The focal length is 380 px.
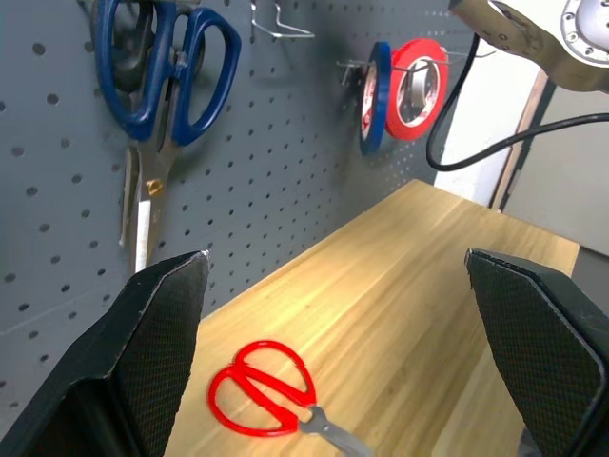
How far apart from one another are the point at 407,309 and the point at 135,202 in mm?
312

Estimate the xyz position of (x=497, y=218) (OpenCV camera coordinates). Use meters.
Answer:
(0.330, -0.026, 0.628)

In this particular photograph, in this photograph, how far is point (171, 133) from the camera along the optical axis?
8.72 inches

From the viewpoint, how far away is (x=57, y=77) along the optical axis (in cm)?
19.0

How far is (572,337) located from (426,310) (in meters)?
0.380

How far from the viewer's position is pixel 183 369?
83mm

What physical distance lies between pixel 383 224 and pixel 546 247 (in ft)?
0.844

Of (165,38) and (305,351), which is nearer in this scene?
(165,38)

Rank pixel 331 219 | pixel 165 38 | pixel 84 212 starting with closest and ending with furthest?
1. pixel 165 38
2. pixel 84 212
3. pixel 331 219

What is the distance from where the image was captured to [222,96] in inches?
9.26

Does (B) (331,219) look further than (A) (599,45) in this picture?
Yes

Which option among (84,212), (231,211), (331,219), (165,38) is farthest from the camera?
(331,219)

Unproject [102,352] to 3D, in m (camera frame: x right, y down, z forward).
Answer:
(-0.033, 0.019, 0.061)

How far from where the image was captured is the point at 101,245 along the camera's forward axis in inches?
9.98

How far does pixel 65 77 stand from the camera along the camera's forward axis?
0.193 m

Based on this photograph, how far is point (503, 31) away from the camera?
0.232 metres

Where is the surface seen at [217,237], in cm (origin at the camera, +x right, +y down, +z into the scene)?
(-7.8, 0.4, 34.3)

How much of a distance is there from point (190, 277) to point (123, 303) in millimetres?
21

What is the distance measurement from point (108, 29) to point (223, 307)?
28.2 cm

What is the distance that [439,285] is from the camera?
0.464m

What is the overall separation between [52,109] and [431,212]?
54.2 cm

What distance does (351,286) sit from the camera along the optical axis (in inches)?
17.45
